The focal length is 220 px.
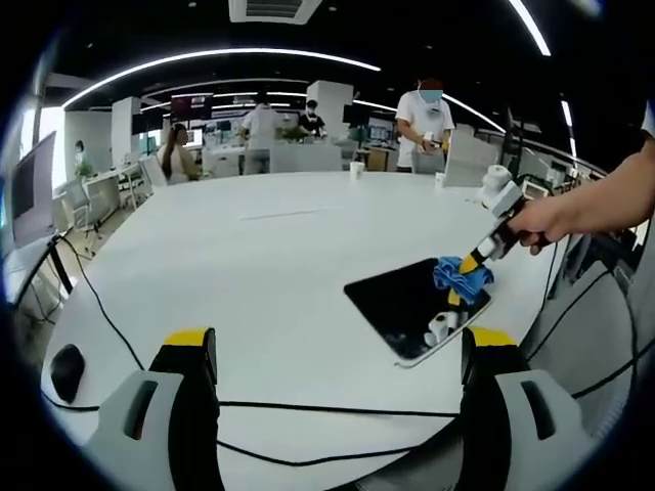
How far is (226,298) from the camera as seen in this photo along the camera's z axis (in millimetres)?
303

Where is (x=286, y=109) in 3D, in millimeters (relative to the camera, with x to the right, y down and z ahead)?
(-1362, -3662, 5013)

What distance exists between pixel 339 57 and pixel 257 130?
2920 millimetres

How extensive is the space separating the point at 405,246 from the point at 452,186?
1.100 m

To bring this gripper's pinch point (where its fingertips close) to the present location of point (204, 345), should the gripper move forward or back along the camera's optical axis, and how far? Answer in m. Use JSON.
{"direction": "back", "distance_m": 0.044}

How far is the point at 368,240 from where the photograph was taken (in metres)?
0.498

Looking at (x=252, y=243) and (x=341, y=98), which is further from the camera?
(x=341, y=98)

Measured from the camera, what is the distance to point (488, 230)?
0.631 metres

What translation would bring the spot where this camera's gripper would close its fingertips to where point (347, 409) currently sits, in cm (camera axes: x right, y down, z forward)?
(1.4, 11.7, 4.7)

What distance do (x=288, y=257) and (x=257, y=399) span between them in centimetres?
28.2

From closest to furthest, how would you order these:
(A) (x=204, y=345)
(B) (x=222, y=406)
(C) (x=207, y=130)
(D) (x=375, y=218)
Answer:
(A) (x=204, y=345)
(B) (x=222, y=406)
(D) (x=375, y=218)
(C) (x=207, y=130)

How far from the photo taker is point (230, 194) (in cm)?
80.2

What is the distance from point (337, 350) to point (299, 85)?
252.71 inches

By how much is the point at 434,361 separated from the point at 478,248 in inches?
8.01

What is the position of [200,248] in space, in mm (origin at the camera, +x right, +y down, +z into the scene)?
(-310, 10, 426)

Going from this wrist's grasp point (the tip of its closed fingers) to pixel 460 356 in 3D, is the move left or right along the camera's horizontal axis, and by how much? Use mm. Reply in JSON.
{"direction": "right", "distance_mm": 167}

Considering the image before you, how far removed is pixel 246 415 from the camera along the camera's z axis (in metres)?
0.152

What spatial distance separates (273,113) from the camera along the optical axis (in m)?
2.193

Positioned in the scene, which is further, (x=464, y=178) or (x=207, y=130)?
(x=207, y=130)

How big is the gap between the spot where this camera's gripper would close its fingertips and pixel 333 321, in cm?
16.8

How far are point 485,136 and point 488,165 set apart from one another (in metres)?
5.140

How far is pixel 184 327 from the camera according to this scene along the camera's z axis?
23.5cm

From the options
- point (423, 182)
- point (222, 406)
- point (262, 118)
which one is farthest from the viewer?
point (262, 118)

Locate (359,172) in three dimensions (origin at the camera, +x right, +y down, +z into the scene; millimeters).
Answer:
(128, -380, 1108)

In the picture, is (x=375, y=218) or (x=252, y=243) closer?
(x=252, y=243)

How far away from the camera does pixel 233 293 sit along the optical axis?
314 millimetres

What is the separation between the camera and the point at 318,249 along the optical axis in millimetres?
456
